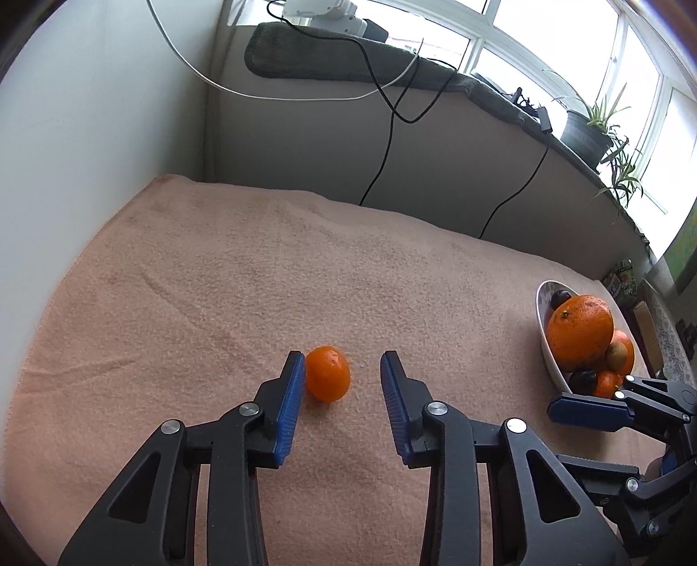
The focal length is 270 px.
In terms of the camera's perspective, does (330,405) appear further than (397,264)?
No

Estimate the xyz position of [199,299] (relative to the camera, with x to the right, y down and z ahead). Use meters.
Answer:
(-0.090, 0.006, 0.151)

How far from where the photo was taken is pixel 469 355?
0.580ft

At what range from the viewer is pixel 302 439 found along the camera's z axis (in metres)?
0.115

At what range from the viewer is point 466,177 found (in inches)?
14.92

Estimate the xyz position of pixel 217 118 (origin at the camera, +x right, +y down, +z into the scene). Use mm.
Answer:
(-186, -252, 304)

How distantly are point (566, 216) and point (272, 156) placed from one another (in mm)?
613

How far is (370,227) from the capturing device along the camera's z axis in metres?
0.248

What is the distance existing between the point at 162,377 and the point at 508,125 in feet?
1.693

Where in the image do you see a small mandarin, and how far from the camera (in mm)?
[328, 373], 125 mm

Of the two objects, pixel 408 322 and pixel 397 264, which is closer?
pixel 408 322

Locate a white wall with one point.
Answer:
(87, 131)

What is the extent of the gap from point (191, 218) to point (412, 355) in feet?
0.671

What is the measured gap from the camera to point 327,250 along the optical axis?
21.0cm

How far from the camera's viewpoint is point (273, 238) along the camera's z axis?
0.206 meters

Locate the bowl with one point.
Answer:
[543, 314]

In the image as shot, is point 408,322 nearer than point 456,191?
Yes

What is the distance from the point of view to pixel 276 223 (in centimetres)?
21.9

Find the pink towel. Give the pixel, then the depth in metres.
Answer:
(262, 270), 0.180 metres

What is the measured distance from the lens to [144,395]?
0.335 feet

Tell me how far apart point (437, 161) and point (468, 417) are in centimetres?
35.8
